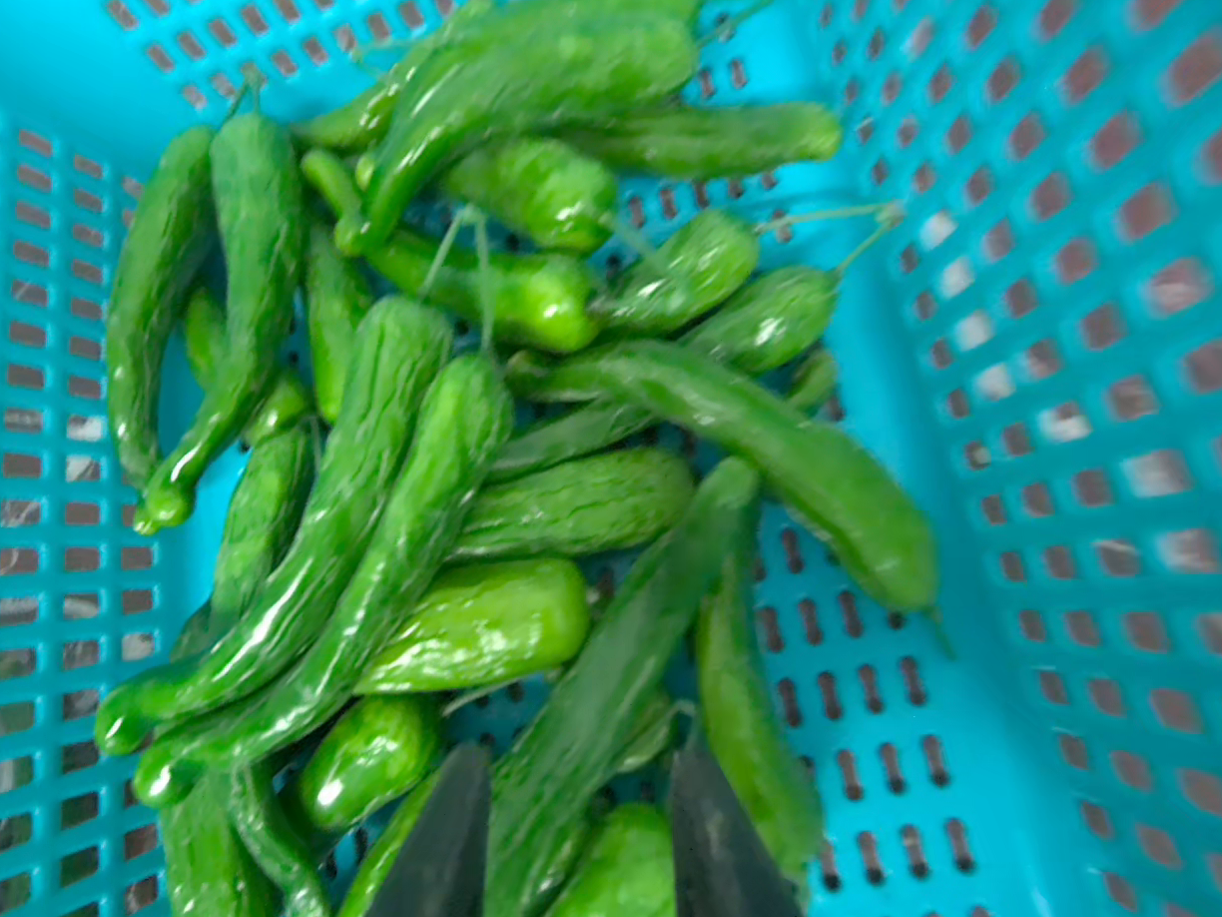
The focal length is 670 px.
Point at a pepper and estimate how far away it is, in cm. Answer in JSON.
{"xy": [822, 470], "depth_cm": 14.1}
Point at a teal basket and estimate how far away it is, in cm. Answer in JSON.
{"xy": [1174, 46], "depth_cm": 8.8}
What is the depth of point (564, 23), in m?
0.168
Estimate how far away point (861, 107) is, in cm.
16.8
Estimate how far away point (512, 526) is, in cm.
15.3
